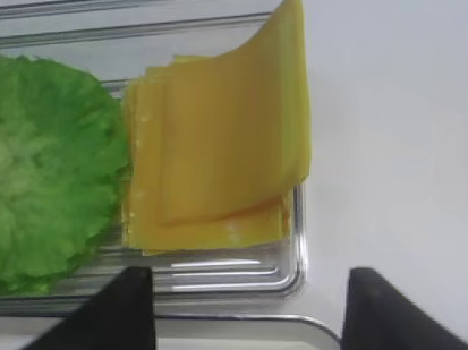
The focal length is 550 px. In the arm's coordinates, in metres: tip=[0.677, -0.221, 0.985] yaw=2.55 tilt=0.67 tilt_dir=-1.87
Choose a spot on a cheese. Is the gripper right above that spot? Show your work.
Cheese: pixel (214, 156)
Going straight down, the gripper lands at: (313, 325)
Offset right in the image ≈ -0.040 m
Offset up in the image ≈ 0.074 m
Image right, in the arm's axes = (cos(yaw), sin(yaw)) = (cos(2.55), sin(2.55)) = (-0.830, 0.558)
Image up, in the arm's axes = (-sin(yaw), cos(yaw)) = (-0.558, -0.830)
Move = offset right * image right + offset up * image up = -0.040 * (-0.830, 0.558) + 0.074 * (-0.558, -0.830) = (-0.008, -0.084) m
Goal = tip + move = (0.677, -0.221) + (-0.008, -0.084) = (0.669, -0.305) m
Distance to move = sqrt((-0.008)^2 + (-0.084)^2) = 0.084 m
Lined up (within 0.02 m)? 0.084 >= 0.02, so no
